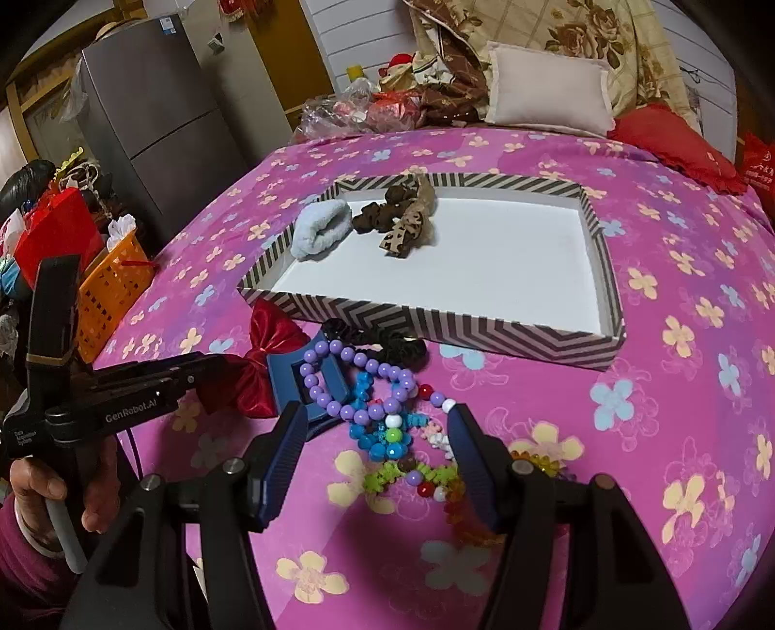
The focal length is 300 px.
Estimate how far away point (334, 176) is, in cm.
52.8
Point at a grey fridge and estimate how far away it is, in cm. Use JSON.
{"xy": [165, 125], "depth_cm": 82.0}
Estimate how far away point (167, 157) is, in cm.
89.8
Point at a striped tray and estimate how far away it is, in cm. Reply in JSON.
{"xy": [577, 348], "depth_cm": 15.3}
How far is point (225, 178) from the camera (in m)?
1.207
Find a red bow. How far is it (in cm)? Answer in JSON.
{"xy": [243, 385], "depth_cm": 21.6}
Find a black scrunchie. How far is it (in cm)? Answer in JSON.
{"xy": [405, 353], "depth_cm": 19.0}
